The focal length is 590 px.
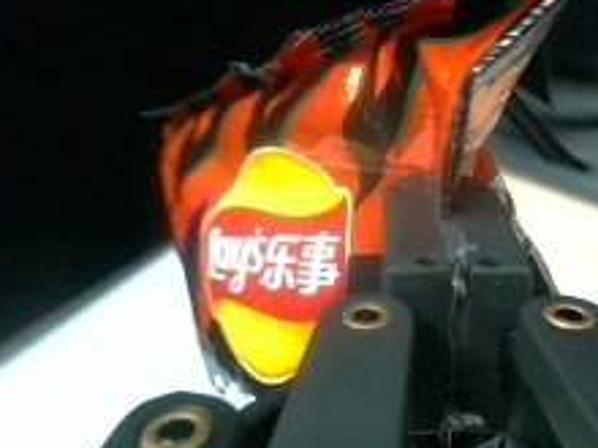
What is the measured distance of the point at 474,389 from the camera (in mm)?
87

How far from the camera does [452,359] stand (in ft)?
0.28

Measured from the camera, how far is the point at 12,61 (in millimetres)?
874

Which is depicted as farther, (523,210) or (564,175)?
(564,175)

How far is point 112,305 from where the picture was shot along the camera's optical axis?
0.45 metres

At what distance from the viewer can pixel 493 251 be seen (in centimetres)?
8.4

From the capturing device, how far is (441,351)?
85 millimetres

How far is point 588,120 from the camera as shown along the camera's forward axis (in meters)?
1.39

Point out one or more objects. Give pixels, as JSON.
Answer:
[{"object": "chip bag", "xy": [330, 199]}]

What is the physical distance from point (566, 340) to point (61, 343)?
425 millimetres

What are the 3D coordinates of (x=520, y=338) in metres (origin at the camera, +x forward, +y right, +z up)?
(0.073, 0.028, -0.015)

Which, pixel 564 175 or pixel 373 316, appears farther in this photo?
pixel 564 175

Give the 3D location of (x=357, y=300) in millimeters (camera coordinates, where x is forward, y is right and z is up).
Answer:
(79, 8, -10)

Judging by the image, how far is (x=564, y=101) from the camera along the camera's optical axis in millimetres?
1487

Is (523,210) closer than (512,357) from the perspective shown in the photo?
No

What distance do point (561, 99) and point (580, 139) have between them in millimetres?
170

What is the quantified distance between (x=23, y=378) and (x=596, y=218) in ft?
1.32

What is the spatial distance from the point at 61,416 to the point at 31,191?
0.61m
